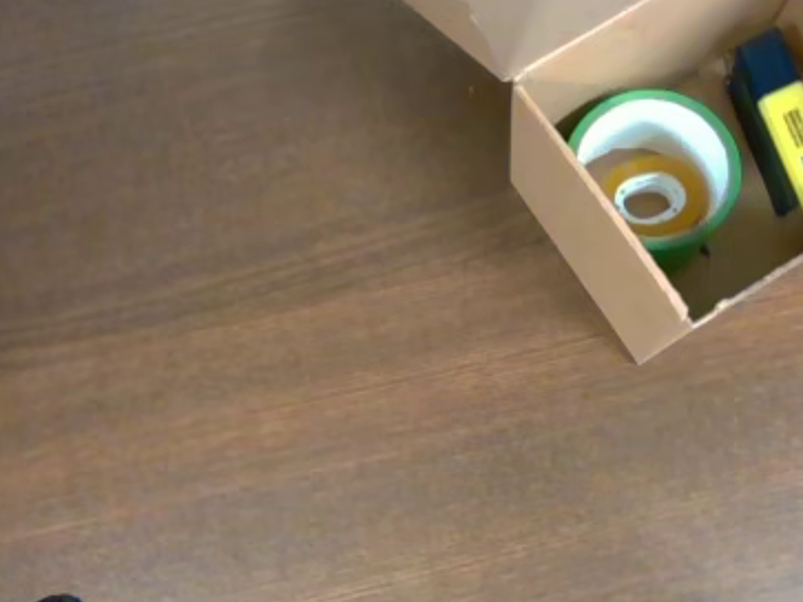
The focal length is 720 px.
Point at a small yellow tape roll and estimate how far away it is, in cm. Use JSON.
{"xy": [660, 175], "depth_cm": 40.4}
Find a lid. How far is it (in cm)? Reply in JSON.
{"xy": [512, 18], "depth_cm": 33.7}
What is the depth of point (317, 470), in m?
0.405
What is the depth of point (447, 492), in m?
0.398
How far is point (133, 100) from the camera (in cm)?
45.7
